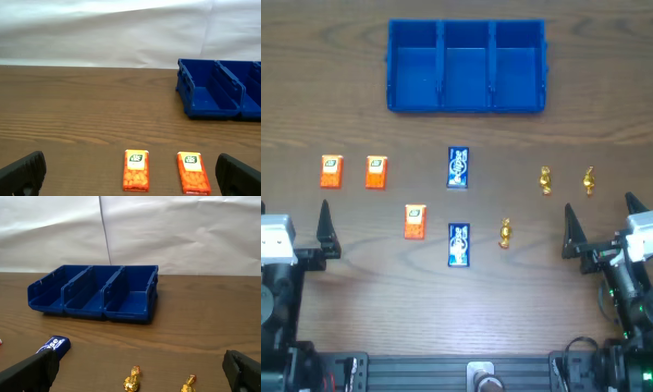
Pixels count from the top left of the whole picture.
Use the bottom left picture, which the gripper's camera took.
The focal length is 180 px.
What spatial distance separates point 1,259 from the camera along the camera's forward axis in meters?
0.781

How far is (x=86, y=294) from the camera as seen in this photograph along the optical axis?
48.6 cm

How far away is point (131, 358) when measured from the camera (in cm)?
31.2

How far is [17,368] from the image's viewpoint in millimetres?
73

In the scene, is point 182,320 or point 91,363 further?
point 182,320

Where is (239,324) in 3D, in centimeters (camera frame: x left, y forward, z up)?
(-22.4, 35.1, -6.2)

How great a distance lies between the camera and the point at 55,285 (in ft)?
1.670

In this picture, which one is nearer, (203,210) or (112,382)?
(112,382)

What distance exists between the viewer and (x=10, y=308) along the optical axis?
1.708 ft

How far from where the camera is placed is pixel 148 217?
522 mm

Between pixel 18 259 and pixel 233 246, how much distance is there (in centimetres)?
79.8

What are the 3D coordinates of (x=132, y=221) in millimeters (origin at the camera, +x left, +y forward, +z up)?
(-8, 541, 220)

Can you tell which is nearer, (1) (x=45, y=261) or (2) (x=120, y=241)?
(2) (x=120, y=241)

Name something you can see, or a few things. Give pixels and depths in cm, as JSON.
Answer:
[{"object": "white backdrop", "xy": [215, 229], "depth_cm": 48.6}]

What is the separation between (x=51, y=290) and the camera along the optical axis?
0.497 m

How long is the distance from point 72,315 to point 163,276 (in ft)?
1.046

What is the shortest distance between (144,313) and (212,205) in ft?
1.149

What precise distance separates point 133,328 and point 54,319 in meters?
0.203
